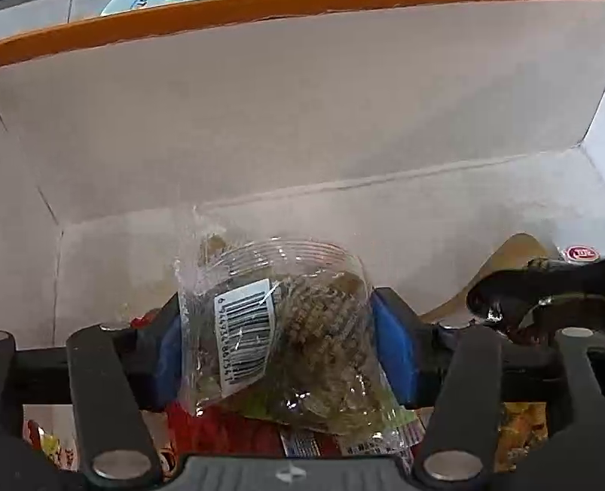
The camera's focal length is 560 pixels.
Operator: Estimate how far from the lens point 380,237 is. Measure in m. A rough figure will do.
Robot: 0.26 meters
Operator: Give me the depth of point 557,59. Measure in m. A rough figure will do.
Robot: 0.23 meters
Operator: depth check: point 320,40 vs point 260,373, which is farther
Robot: point 320,40
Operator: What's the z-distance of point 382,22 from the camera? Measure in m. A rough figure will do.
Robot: 0.20 meters
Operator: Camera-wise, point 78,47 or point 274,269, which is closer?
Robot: point 274,269
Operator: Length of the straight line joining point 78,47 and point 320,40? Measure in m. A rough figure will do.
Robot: 0.09 meters
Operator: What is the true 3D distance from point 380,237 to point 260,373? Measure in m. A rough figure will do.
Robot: 0.14 meters
